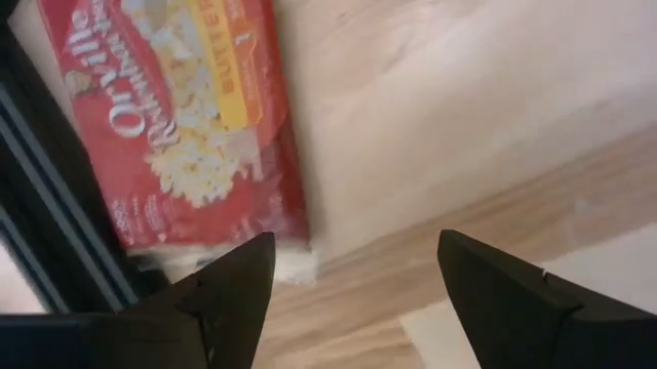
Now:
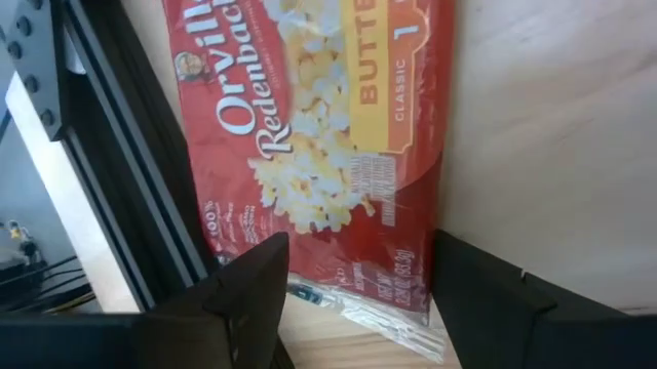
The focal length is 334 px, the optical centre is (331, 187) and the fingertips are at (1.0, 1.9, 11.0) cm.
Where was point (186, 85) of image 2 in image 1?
[78, 100]
